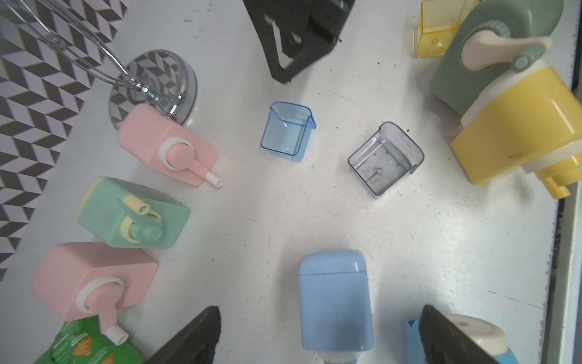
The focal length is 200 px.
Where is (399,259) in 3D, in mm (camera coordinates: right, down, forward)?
(100, 66, 211)

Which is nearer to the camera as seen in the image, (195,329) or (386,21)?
(195,329)

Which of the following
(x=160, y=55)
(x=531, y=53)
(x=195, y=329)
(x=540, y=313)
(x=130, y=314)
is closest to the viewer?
(x=195, y=329)

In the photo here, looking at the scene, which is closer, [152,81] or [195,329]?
[195,329]

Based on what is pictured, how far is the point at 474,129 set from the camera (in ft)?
0.58

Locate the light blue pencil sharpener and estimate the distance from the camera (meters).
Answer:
(335, 299), 0.144 meters

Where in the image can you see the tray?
(288, 129)

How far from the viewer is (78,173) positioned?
0.35 meters

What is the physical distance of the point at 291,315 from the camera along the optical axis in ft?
0.74

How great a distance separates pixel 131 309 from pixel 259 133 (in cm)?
27.8

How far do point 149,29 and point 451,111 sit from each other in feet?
1.71

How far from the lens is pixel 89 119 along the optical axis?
0.37m

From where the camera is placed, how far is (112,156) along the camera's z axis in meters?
0.34

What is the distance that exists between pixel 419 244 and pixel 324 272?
122mm

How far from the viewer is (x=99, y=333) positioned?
231mm

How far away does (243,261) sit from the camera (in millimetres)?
248

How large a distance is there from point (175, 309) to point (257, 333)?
11.4 cm

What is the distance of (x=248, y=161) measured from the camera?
27.5 cm

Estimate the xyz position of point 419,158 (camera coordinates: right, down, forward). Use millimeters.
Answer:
(130, -33, 224)
